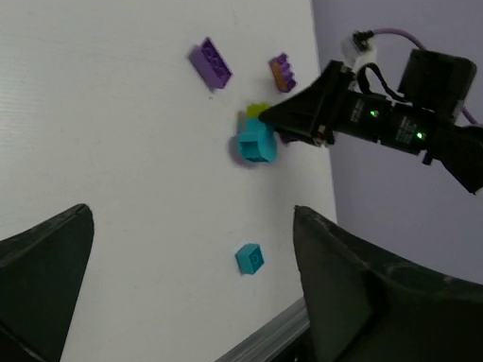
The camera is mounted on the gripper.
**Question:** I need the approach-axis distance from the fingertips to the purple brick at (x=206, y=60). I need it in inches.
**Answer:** about 13 inches

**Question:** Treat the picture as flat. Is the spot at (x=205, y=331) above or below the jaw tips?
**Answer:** below

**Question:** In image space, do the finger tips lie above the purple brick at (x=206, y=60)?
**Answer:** no

